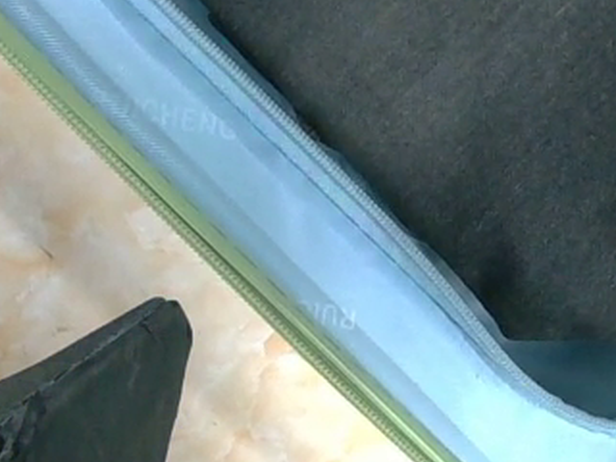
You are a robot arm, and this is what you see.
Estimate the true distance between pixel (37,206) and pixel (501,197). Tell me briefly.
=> As the crow flies, pixel (37,206) to pixel (501,197) is 18.9 cm.
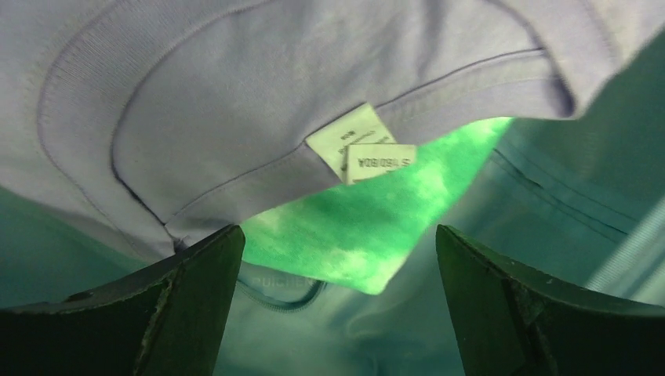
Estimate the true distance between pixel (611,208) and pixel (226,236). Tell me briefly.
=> As the crow flies, pixel (611,208) to pixel (226,236) is 20.9 cm.
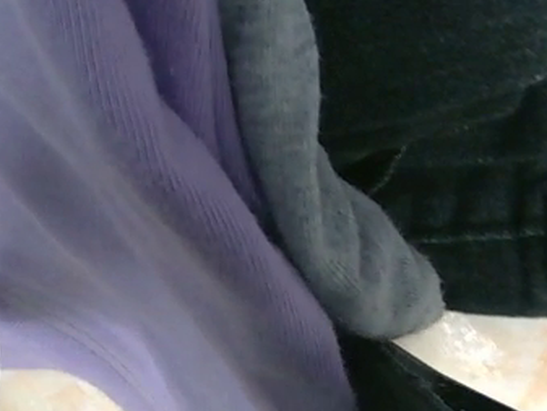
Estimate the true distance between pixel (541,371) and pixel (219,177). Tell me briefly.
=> As the crow flies, pixel (541,371) to pixel (219,177) is 11.7 cm.
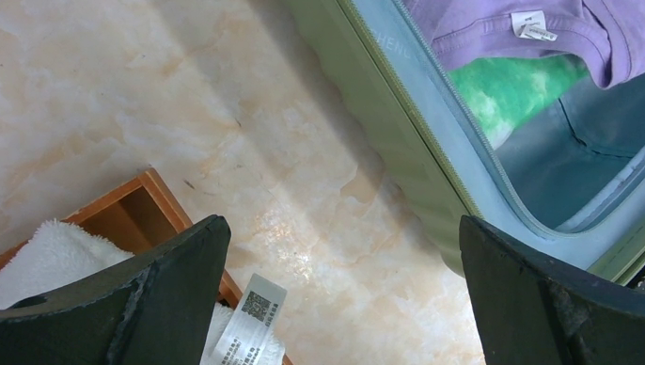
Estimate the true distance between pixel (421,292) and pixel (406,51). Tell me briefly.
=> As the crow flies, pixel (421,292) to pixel (406,51) is 22.1 cm.
